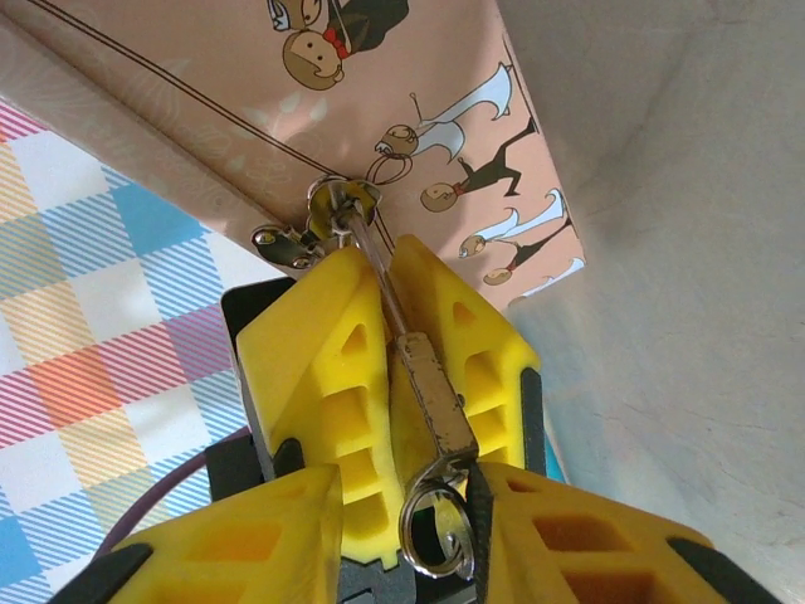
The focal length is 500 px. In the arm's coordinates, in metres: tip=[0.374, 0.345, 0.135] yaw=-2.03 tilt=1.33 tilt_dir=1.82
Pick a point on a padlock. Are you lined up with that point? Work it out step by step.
Padlock: at (434, 384)
Spot straight below the gripper: (410, 488)
Gap right in the image: about -0.016 m (measured in the arm's xy plane; from this camera angle, the point appears right of the landing spot)
Gap up in the image: about 0.009 m
Image right, in the arm's axes = (cos(yaw), sin(yaw)) = (cos(-2.03), sin(-2.03)) = (-0.443, -0.896)
Image up, in the arm's axes = (-sin(yaw), cos(yaw)) = (0.896, -0.443)
Move = gap right * image right + gap up * image up = -0.016 * (-0.443, -0.896) + 0.009 * (0.896, -0.443) = (0.015, 0.010) m
Goal = tip + move = (0.374, 0.345) + (0.015, 0.010) = (0.389, 0.355) m
Length of the move = sqrt(0.015^2 + 0.010^2) = 0.018 m
Lined up (within 0.02 m)? 0.018 < 0.02, so yes
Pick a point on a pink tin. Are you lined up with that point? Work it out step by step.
Pink tin: at (415, 76)
Spot straight below the gripper: (410, 488)
Gap right in the image: about -0.085 m
Gap up in the image: about 0.015 m
Image right, in the arm's axes = (cos(yaw), sin(yaw)) = (cos(-2.03), sin(-2.03)) = (-0.443, -0.896)
Image up, in the arm's axes = (-sin(yaw), cos(yaw)) = (0.896, -0.443)
Move = gap right * image right + gap up * image up = -0.085 * (-0.443, -0.896) + 0.015 * (0.896, -0.443) = (0.051, 0.070) m
Goal = tip + move = (0.374, 0.345) + (0.051, 0.070) = (0.425, 0.415) m
Length of the move = sqrt(0.051^2 + 0.070^2) = 0.087 m
Lined up (within 0.02 m)? 0.087 >= 0.02, so no
